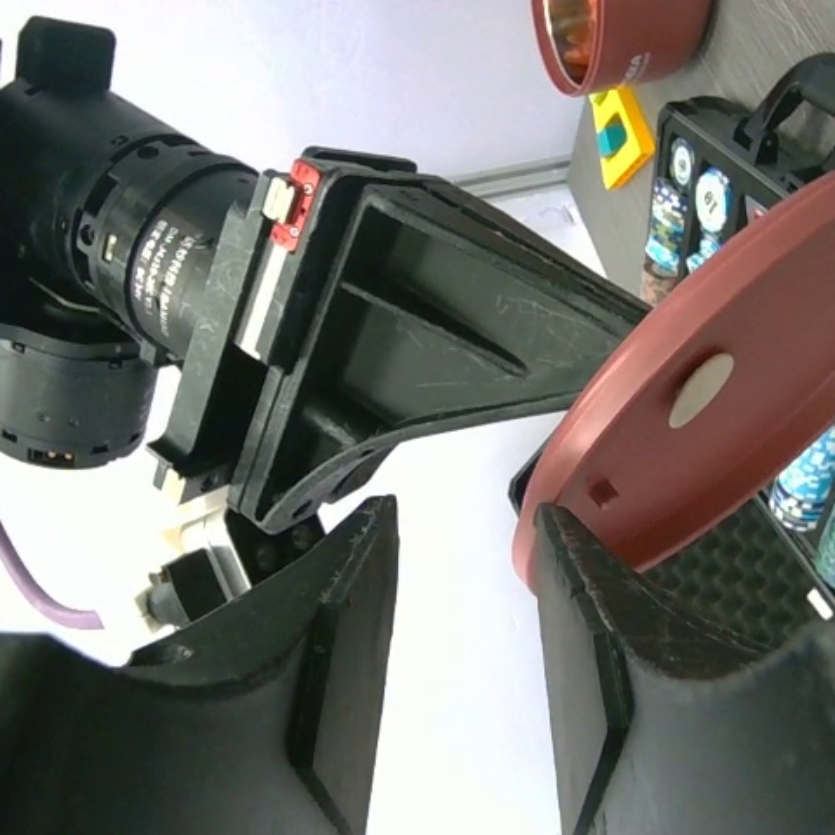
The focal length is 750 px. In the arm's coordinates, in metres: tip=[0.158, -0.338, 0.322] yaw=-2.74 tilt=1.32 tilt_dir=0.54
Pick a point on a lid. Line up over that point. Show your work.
Lid: pixel (752, 357)
Spot straight below the gripper: (586, 483)
Gap right in the image ~ -0.021 m (measured parallel to the ground, though from here the point appears right of the landing spot)
Gap up in the image ~ 0.000 m
Image right, in the arm's axes = (cos(yaw), sin(yaw)) = (cos(-2.74), sin(-2.74)) = (-0.920, -0.391)
Image up, in the arm's axes = (-sin(yaw), cos(yaw)) = (0.391, -0.920)
Move = gap right * image right + gap up * image up = -0.021 * (-0.920, -0.391) + 0.000 * (0.391, -0.920) = (0.019, 0.008) m
Target = tip + move = (0.158, -0.338) + (0.019, 0.008) = (0.177, -0.330) m
Length of the move = sqrt(0.019**2 + 0.008**2) = 0.021 m
Already lined up (within 0.02 m)? 0.021 >= 0.02, so no
